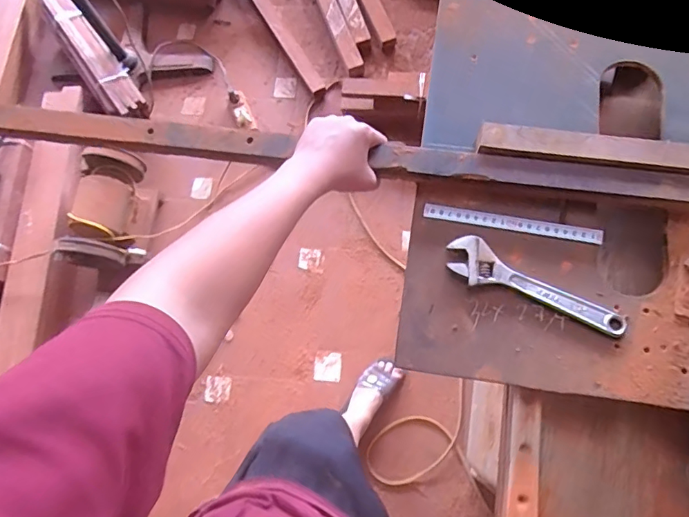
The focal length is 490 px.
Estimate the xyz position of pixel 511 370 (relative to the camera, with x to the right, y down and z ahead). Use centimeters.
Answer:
(17.6, 11.8, 50.2)

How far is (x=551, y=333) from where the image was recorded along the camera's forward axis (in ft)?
1.675

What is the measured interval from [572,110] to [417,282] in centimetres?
29.9

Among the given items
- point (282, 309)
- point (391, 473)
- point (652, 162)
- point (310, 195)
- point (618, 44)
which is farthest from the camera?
point (282, 309)

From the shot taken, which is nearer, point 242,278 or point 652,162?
point 242,278

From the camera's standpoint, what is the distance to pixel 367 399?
1272mm

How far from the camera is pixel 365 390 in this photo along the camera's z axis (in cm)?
129.1

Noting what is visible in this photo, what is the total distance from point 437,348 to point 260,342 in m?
0.953

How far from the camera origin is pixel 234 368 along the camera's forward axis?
1372 millimetres

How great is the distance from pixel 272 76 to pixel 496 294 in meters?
1.424

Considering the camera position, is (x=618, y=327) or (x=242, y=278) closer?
(x=242, y=278)

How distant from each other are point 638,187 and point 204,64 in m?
1.575

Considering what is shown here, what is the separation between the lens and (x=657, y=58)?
594 mm

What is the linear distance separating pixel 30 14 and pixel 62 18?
0.587ft

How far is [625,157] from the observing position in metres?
0.534

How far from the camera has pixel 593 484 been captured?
1.678 feet

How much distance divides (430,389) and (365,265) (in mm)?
396

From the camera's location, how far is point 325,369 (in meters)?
1.348

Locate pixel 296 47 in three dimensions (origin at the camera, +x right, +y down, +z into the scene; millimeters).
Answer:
(-166, -731, 1687)

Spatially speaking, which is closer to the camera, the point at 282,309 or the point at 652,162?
the point at 652,162

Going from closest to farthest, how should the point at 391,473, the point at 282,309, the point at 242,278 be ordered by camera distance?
the point at 242,278, the point at 391,473, the point at 282,309

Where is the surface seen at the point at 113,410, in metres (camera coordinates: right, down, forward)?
(-0.103, 0.068, 0.221)

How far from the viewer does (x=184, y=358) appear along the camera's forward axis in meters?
0.273
